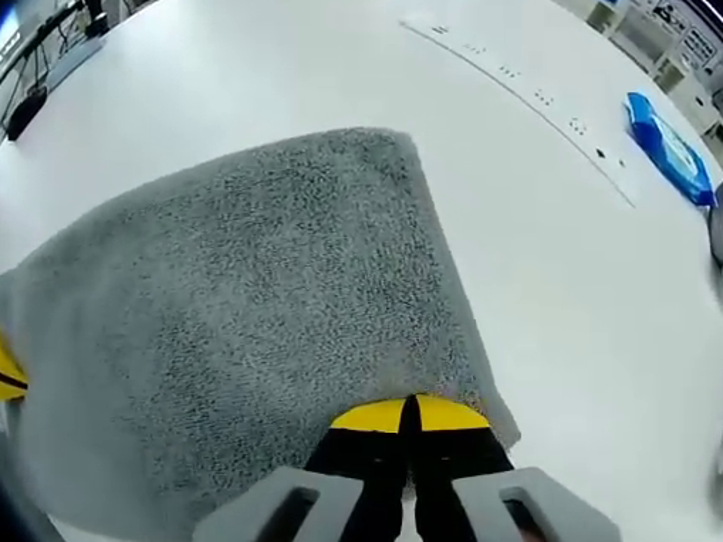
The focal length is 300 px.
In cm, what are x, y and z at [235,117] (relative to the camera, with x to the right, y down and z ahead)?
(-8.6, -9.9, 16.7)

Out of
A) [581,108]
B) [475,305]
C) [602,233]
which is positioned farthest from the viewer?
[581,108]

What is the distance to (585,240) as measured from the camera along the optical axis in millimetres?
158

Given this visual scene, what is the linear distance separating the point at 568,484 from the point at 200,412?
0.632 ft

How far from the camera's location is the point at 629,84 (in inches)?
11.07

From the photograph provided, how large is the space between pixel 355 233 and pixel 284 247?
0.104 ft

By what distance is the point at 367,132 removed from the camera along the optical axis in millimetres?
151

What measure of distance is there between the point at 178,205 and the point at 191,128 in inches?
2.84

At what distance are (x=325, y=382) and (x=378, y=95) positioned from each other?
179 millimetres

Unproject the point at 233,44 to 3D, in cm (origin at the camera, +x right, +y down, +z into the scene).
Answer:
(-12.6, -20.3, 19.9)

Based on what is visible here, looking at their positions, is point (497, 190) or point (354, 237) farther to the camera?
point (497, 190)

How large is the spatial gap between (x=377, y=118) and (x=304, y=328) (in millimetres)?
135

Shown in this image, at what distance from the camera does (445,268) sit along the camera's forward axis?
130 mm

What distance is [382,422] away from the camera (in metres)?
0.088

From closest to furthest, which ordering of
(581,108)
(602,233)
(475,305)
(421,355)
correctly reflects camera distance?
(421,355) → (475,305) → (602,233) → (581,108)

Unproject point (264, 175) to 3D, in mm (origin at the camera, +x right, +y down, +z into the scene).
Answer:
(-49, -47, 140)

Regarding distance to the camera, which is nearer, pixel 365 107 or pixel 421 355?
pixel 421 355

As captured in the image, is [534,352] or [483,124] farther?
[483,124]

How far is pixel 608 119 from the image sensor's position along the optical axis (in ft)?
0.711

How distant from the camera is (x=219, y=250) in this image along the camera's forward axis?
12.5 cm

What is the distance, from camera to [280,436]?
0.337 feet

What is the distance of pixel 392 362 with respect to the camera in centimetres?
11.5
